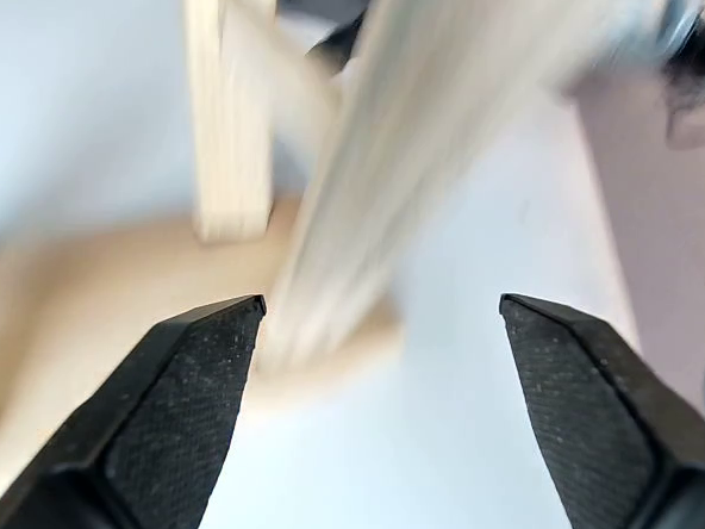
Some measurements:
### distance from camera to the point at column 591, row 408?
5.9 cm

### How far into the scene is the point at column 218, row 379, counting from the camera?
7.8 cm

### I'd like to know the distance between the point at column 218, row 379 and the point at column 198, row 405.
0.9 cm

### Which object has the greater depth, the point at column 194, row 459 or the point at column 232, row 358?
The point at column 232, row 358

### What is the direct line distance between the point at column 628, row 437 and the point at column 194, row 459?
7.2 cm

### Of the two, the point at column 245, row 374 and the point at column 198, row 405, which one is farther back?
The point at column 245, row 374

